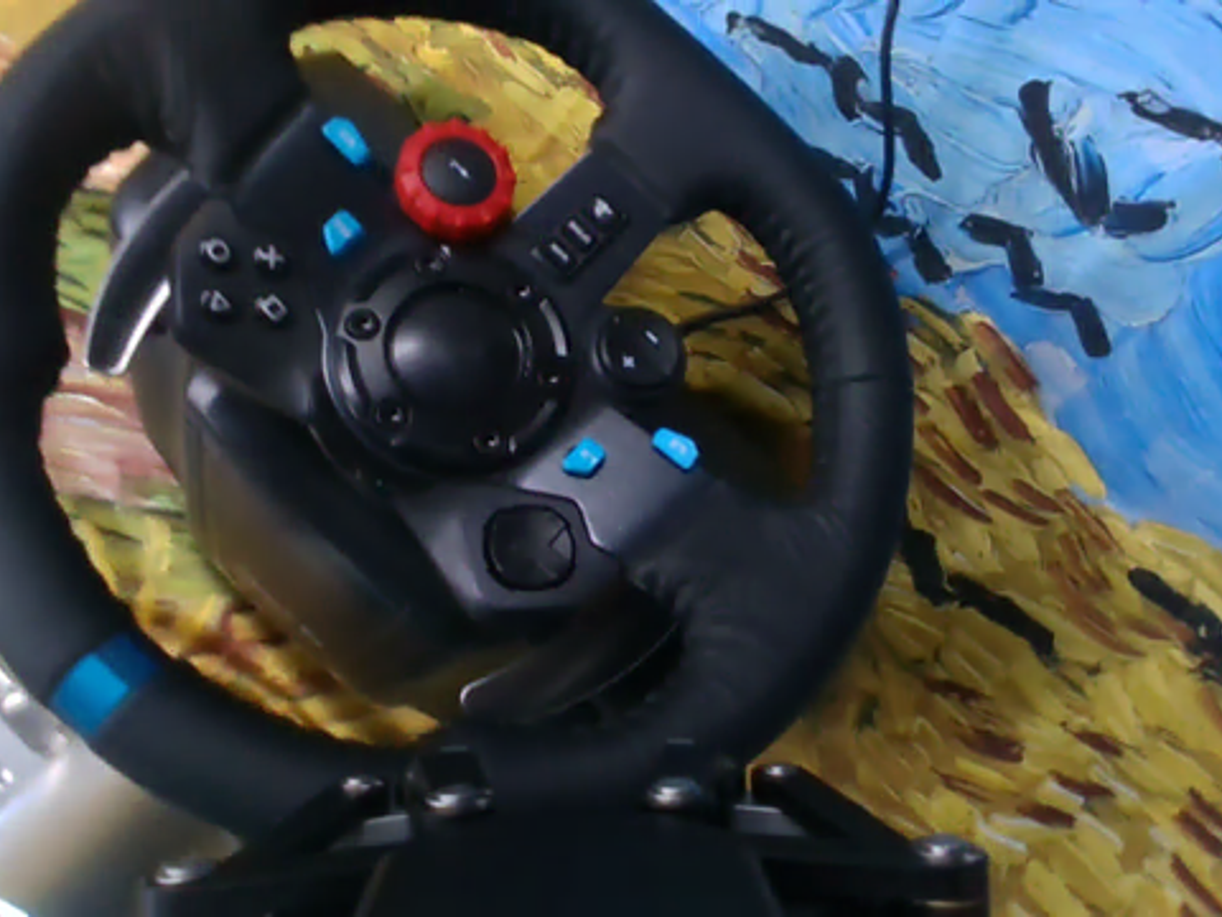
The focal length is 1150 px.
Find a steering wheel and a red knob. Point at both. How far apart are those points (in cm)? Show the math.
Steering wheel: pixel (161, 72), depth ≈ 30.7 cm
Red knob: pixel (456, 174), depth ≈ 32.7 cm
Difference across the image ≈ 7.9 cm
Depth difference = 32.7 − 30.7 = 2.0 cm
Distance = √(difference across the image² + depth difference²) = √(7.9² + 2.0²) = 8.1 cm
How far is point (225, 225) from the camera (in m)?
0.31
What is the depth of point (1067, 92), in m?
0.41
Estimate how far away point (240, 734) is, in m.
0.26
